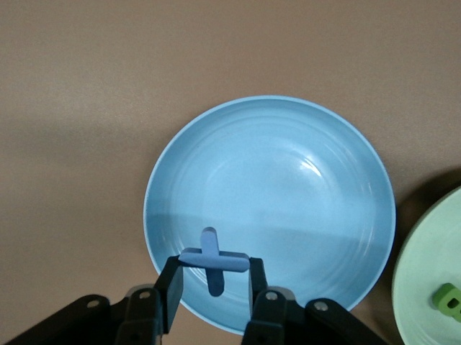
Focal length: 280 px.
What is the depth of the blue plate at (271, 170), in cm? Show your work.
Real size ≈ 18.9 cm
Edge pixels: (154, 167), (394, 224)
Size in the image = √((394 − 154)² + (224 − 167)²) = 247 px
Distance from the camera = focal length × real size ÷ size in the image = 280 × 18.9 ÷ 247 = 21.4 cm
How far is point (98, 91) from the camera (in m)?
0.24
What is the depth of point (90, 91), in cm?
24.1
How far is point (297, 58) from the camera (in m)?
0.23
